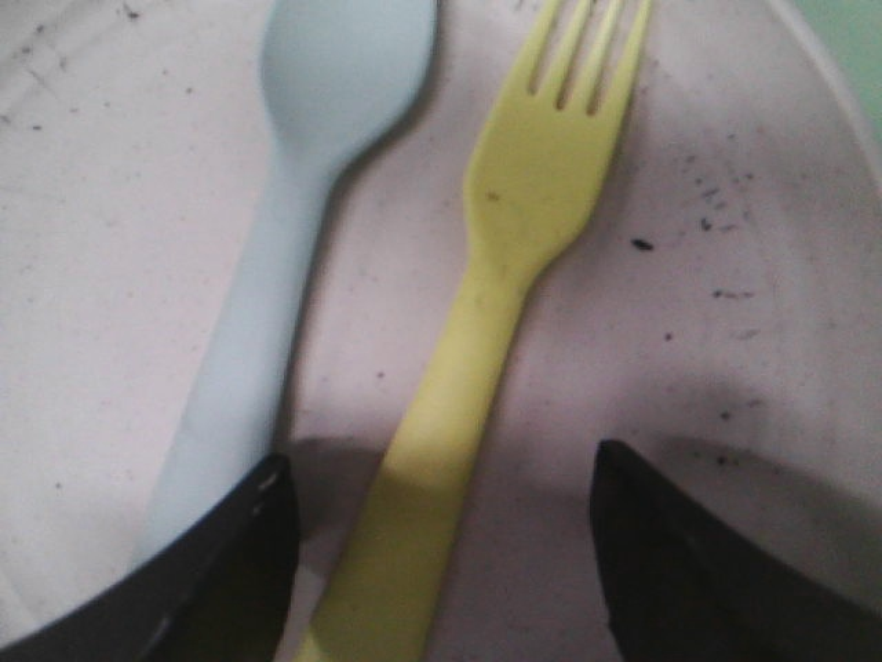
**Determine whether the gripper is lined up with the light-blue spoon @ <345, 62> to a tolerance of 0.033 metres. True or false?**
False

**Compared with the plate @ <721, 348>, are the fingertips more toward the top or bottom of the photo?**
Bottom

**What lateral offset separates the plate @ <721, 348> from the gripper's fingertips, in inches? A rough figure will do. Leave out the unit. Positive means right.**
2

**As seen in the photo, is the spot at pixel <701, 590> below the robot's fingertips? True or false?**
True

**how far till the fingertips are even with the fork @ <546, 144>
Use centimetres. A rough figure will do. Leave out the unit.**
3

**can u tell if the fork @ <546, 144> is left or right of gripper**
right

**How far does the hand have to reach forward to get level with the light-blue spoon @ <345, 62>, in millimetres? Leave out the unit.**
40

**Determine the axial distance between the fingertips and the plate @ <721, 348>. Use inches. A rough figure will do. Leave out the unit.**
1

